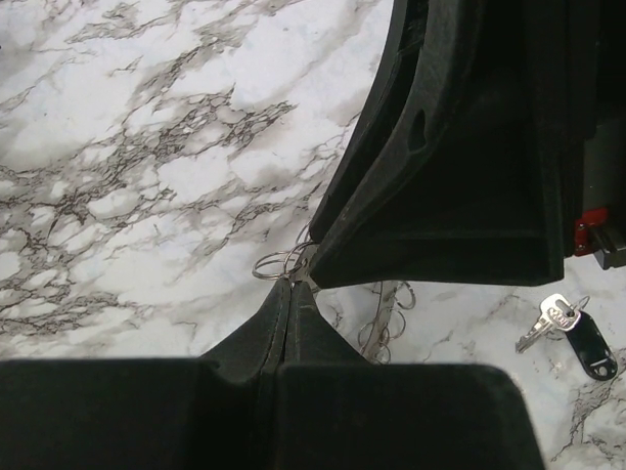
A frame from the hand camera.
From this vantage point, how far off is point (496,349)? A rough figure will do. Answer in a sentence.
The depth is 0.28 meters.

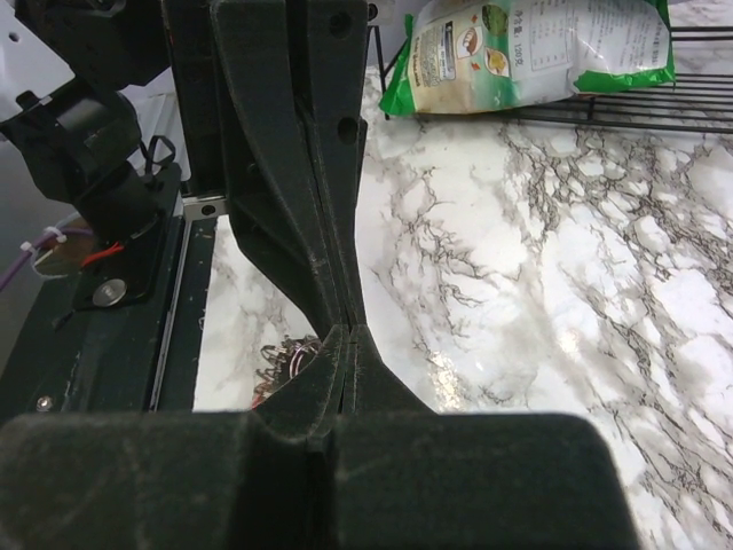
From this vantage point, how far off is point (241,87)? A rough figure will do. Answer in a sentence.
The depth is 0.14 meters.

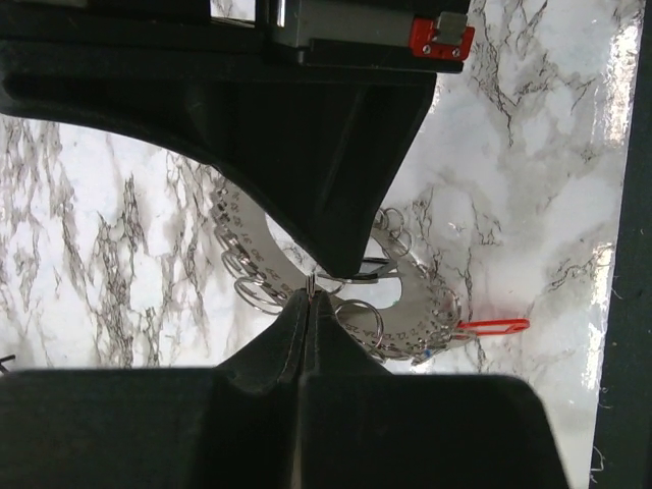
From this vantage point, how far off is point (402,98)? A rough figure will do. Answer in a sentence.
The depth is 0.11 meters.

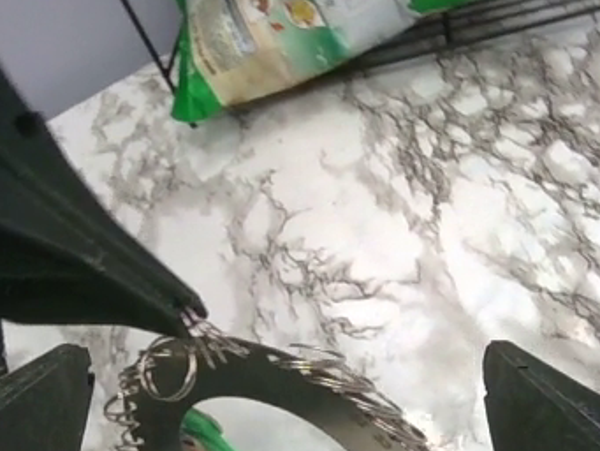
From this vantage point, how far off is point (227,185)? A rough figure will do. Answer in a sentence.
The depth is 0.51 meters.

